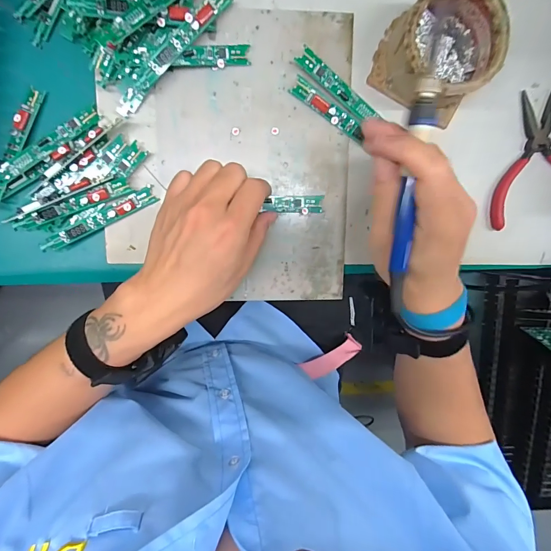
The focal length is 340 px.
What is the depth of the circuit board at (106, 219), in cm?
30.3
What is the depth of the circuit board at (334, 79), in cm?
29.9
